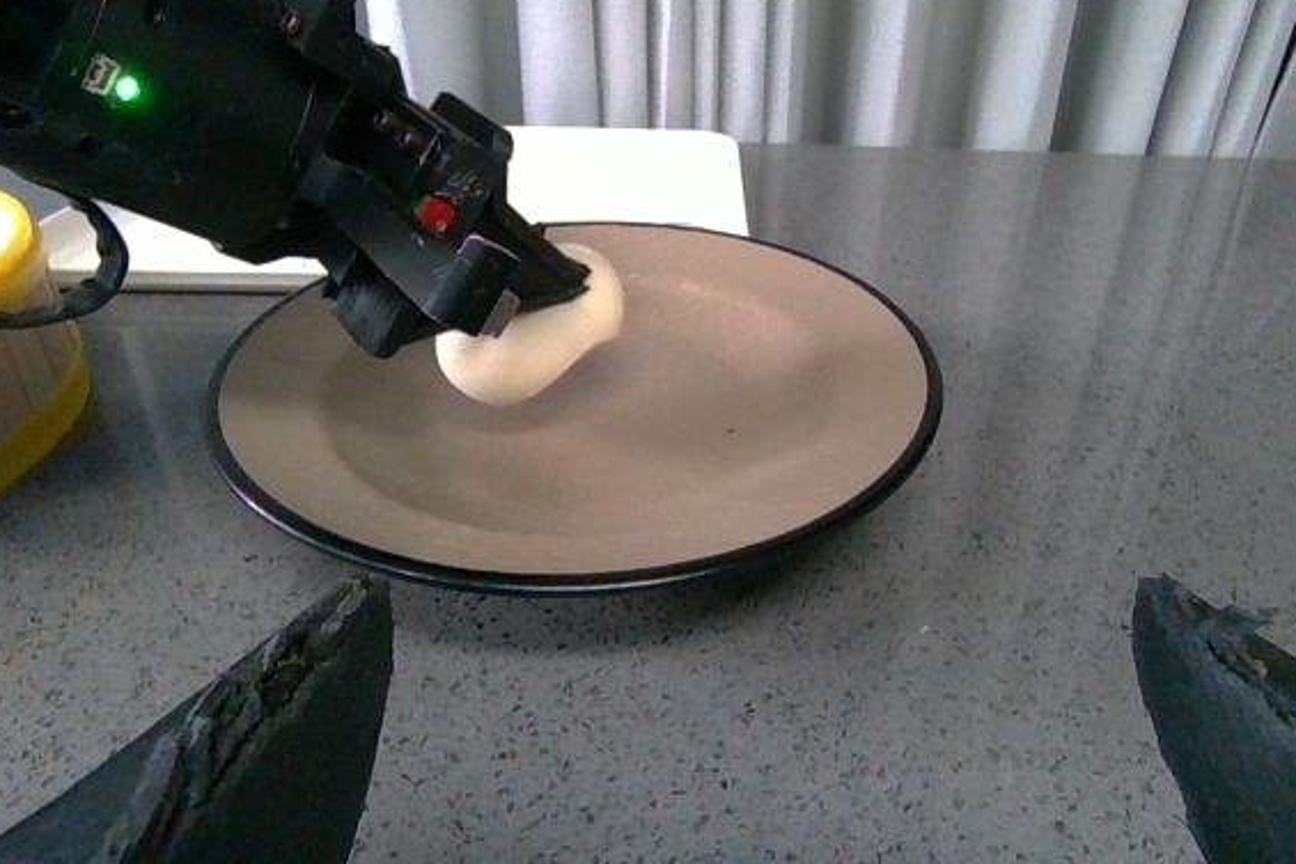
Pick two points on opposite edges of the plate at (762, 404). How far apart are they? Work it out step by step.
Actual size ~ 20.9 cm
Edge pixels: (213, 454), (935, 364)
Size in the image = sqrt((935 - 213)**2 + (454 - 364)**2) = 728 px
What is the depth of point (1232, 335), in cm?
41.3
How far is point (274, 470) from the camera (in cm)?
23.8
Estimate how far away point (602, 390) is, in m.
0.33
